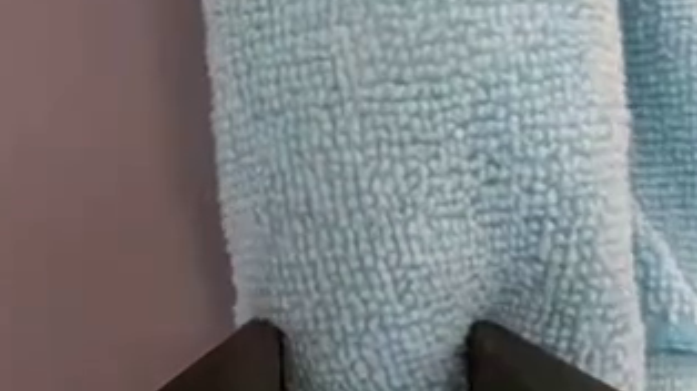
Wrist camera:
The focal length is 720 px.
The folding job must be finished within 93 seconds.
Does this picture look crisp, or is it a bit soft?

A bit soft and blurry

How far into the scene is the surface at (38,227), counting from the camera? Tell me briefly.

12 cm from the camera.

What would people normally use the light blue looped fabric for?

Drying or wiping things

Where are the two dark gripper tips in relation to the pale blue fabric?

The dark gripper tips are at the lower end of the pale blue fabric, one toward each side.

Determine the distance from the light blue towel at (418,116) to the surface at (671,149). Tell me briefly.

Somewhere around 6 cm.

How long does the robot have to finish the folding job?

93 seconds

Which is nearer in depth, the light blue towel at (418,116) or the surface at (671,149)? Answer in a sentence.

Pretty sure it's the light blue towel at (418,116).

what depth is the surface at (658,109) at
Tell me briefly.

Somewhere near 14 cm.

